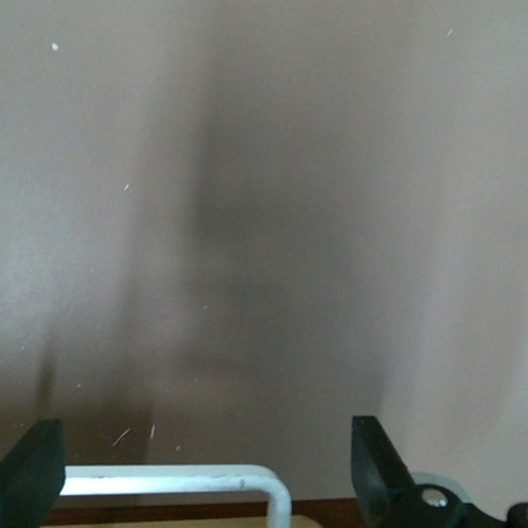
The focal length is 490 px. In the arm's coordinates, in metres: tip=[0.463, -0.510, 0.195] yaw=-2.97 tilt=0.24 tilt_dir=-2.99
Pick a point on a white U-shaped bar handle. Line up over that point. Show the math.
White U-shaped bar handle: at (84, 479)
Where the gripper would land: (154, 313)
Error right in the picture ≈ -0.048 m
Error up in the picture ≈ -0.066 m
Picture right, in the arm's axes = (cos(yaw), sin(yaw)) = (cos(-2.97), sin(-2.97)) = (-0.985, -0.171)
Picture up, in the arm's axes = (-sin(yaw), cos(yaw)) = (0.171, -0.985)
Move = error right × picture right + error up × picture up = -0.048 × (-0.985, -0.171) + (-0.066) × (0.171, -0.985) = (0.036, 0.073) m
New position = tip + move = (0.463, -0.510) + (0.036, 0.073) = (0.499, -0.437) m
Length of the move = √(0.036² + 0.073²) = 0.081 m
Lined up to begin with (within 0.02 m)? 0.081 ≥ 0.02, so no
